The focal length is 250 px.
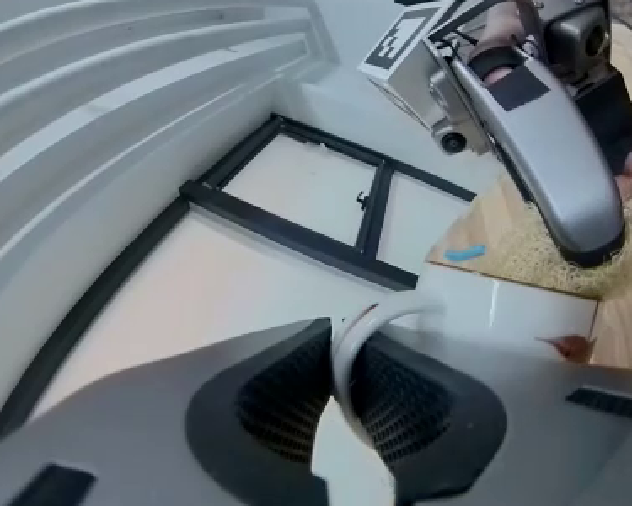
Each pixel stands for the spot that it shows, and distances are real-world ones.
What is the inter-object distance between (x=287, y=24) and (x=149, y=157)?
158.4 centimetres

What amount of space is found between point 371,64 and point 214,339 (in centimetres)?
93.0

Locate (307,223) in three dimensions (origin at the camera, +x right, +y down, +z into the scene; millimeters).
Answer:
(-40, -134, 1167)

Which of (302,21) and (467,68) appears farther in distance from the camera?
(302,21)

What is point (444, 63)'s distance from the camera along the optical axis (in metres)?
0.093

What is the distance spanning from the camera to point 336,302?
3.354 feet

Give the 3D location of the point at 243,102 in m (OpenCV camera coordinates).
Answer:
(-0.410, -0.800, 1.199)

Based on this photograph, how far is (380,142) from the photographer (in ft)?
4.590

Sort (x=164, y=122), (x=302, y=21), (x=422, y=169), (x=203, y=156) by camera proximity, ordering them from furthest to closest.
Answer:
(x=302, y=21) → (x=422, y=169) → (x=203, y=156) → (x=164, y=122)

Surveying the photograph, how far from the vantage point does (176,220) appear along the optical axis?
1063mm

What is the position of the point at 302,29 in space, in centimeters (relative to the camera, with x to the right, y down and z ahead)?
(-15.2, -190.9, 167.4)

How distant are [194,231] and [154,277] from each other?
262 millimetres

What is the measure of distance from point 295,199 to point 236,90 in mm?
705

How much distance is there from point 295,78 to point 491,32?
1.667m

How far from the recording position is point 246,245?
1.098m

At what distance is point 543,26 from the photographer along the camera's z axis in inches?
2.48

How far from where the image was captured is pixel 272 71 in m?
1.405

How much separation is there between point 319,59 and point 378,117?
41.99 inches

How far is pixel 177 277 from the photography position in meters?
0.959

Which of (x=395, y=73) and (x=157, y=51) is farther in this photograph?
(x=157, y=51)

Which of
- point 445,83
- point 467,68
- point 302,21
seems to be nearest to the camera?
point 467,68

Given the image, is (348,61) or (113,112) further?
(348,61)

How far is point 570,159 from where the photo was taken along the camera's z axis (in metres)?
0.055
